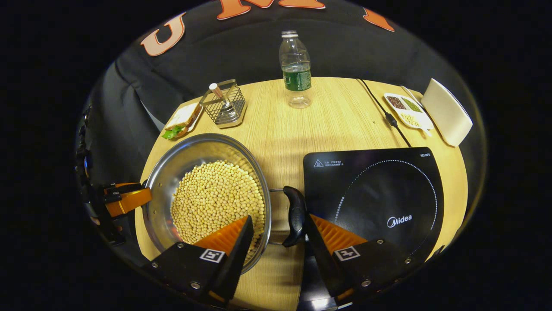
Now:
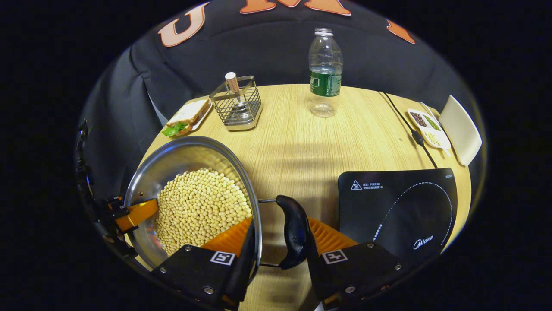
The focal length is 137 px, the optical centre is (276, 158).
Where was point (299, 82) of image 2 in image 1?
[278, 77]
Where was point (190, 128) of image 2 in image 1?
[186, 129]
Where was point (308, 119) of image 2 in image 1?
[286, 112]
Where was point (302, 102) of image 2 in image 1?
[281, 96]
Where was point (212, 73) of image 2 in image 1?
[199, 75]
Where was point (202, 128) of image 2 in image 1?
[196, 129]
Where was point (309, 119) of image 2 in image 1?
[287, 111]
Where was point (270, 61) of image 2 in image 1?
[251, 60]
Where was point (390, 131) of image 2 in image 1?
[364, 116]
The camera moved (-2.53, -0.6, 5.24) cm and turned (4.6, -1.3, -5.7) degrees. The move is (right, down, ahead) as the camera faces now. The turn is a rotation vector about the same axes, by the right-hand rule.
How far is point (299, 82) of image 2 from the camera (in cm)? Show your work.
In image 1: (278, 77)
Lens distortion: too large to triangulate
Depth by eye ≈ 46.1 cm
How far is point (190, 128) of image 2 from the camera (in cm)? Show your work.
In image 1: (186, 129)
Lens distortion: too large to triangulate
Depth by eye ≈ 29.4 cm
